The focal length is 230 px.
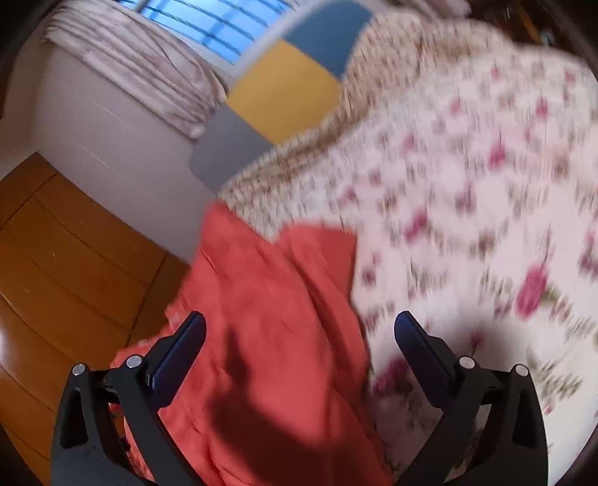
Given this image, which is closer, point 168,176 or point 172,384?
point 172,384

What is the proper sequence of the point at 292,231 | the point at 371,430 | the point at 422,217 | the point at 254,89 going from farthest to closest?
the point at 254,89
the point at 292,231
the point at 422,217
the point at 371,430

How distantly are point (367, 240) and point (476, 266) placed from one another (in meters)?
0.11

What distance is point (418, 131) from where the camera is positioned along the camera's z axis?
222mm

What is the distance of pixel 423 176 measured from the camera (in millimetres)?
188

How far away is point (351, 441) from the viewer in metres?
0.09

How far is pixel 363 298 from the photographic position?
179 millimetres

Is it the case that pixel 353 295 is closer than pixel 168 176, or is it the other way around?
pixel 353 295

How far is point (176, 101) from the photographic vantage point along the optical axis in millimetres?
849

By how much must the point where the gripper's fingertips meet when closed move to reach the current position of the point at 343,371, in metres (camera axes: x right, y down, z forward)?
(0.028, 0.041, 0.002)

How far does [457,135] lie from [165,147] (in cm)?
147.9

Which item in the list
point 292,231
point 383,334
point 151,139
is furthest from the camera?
point 151,139

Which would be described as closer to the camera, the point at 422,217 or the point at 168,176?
the point at 422,217

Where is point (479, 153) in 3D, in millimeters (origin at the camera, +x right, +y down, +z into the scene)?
(159, -86, 142)

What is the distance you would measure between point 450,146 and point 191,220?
5.409 feet

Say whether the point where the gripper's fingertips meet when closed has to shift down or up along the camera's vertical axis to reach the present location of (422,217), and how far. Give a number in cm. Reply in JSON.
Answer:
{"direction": "up", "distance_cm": 6.5}

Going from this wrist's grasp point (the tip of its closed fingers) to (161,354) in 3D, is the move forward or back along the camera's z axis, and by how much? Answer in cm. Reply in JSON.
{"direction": "back", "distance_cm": 6.0}

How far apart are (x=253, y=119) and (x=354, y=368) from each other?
0.95 meters

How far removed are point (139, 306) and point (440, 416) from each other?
5.568 ft

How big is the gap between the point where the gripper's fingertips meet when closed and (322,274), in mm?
56

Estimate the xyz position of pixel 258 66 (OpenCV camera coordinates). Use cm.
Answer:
(-17.0, -76.8, 72.0)

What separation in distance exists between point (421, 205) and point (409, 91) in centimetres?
43.1

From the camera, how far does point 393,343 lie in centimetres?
13.6

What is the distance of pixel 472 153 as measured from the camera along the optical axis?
5.82 inches

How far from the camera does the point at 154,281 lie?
147.1cm

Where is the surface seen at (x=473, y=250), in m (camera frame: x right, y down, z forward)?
(0.116, 0.000, 0.120)

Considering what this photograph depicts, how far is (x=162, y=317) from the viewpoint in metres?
1.36
